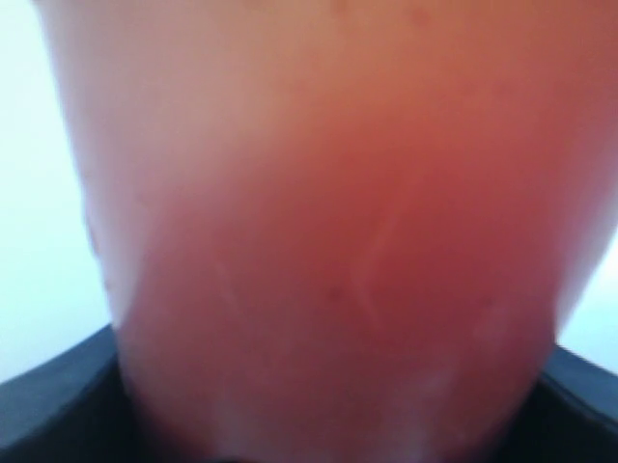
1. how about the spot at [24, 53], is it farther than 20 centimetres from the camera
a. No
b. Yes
b.
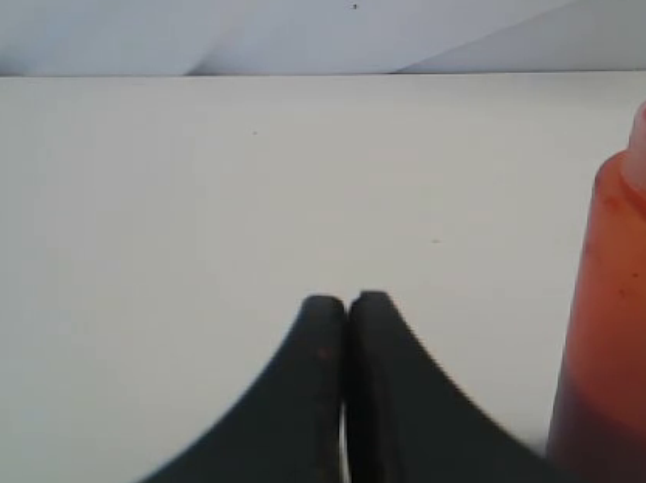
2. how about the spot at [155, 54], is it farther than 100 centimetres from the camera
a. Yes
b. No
b.
